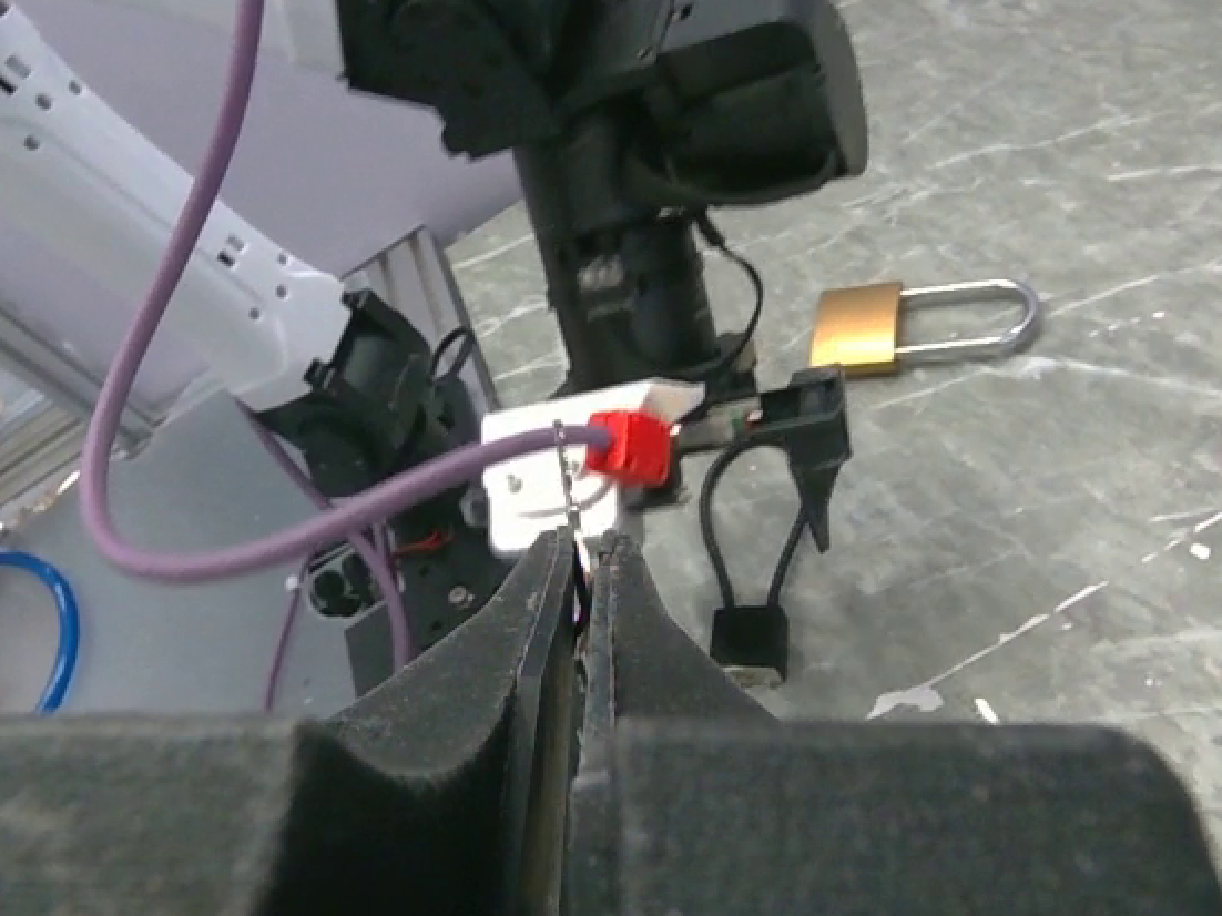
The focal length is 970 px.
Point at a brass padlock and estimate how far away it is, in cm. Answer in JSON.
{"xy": [852, 340], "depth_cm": 51.3}
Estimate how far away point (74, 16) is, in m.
0.616
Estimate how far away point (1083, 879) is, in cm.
3.0
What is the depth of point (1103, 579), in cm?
39.9
